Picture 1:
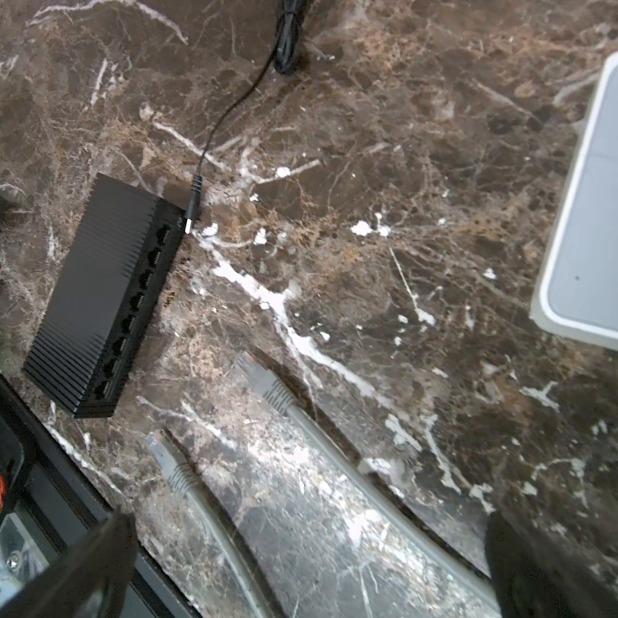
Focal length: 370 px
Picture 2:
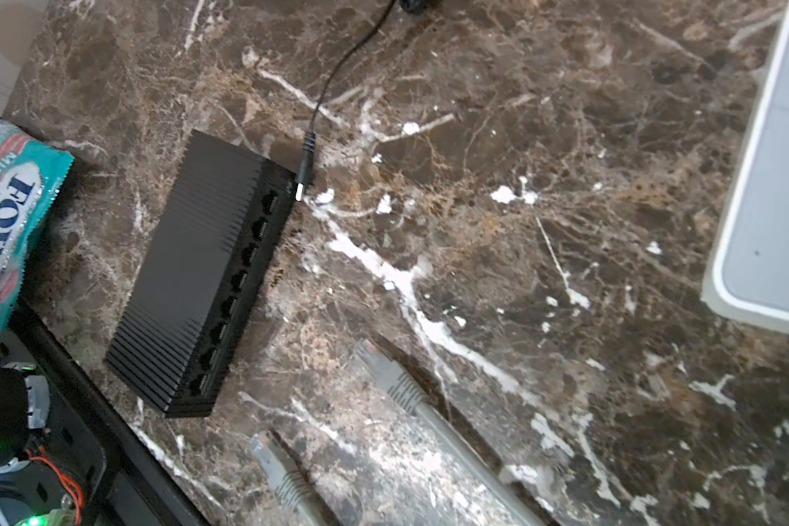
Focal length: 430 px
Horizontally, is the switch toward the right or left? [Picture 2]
Left
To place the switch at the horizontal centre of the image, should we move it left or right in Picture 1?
Right
